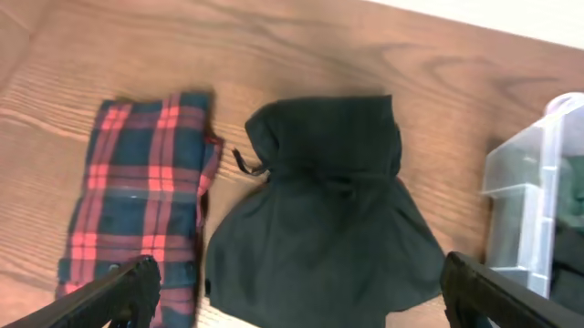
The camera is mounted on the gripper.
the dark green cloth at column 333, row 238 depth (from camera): 13.5 inches
